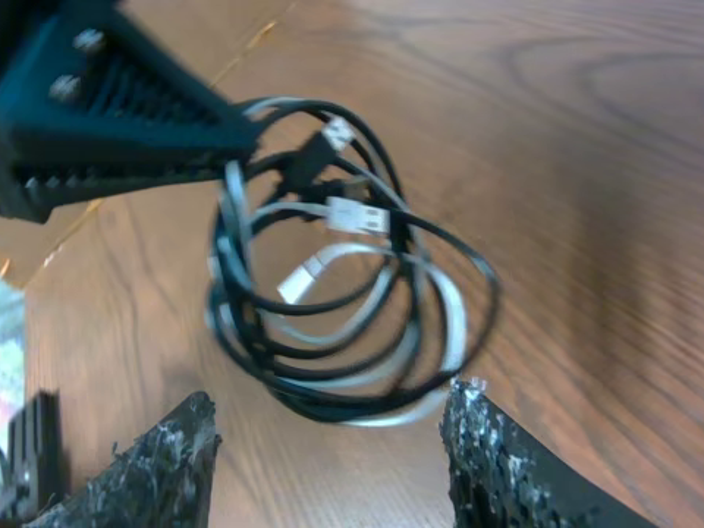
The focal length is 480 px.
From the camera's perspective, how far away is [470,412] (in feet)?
0.295

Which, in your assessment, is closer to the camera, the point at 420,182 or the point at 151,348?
the point at 420,182

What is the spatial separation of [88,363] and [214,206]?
257mm

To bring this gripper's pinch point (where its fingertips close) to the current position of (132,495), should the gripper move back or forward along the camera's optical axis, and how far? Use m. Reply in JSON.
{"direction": "back", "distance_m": 0.033}

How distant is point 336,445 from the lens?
1.138 ft

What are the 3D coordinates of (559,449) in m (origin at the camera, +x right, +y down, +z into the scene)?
(0.116, 0.104, 0.275)

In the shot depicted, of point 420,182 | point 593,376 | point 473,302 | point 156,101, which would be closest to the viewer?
point 156,101

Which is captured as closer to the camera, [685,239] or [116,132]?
[116,132]

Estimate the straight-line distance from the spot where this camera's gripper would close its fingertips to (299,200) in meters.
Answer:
0.120

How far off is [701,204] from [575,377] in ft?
0.441

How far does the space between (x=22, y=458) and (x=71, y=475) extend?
80mm

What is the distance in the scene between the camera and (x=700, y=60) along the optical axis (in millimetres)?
362

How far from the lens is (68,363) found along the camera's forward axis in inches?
23.90

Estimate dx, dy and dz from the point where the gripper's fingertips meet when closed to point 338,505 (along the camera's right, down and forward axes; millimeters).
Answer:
(-3, 129, 228)

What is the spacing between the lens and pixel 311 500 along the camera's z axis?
0.333m

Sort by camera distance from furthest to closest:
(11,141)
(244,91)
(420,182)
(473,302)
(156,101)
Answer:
(244,91), (420,182), (473,302), (156,101), (11,141)

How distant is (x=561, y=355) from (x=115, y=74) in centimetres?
28.2

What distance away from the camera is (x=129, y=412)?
48.7cm

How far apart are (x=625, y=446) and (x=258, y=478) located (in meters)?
0.250

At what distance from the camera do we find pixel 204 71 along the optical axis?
0.824 m

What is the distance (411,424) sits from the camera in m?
0.327

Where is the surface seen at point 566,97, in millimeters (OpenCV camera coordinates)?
(178, -139, 407)

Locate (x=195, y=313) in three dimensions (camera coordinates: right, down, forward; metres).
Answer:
(-0.173, 0.054, 0.515)

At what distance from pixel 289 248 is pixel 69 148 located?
1.151 ft

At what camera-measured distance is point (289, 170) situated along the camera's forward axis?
0.643 feet

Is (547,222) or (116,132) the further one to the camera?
(547,222)

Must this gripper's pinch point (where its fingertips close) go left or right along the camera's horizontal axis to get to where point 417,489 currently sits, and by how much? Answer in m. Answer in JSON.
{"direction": "right", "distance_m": 0.048}
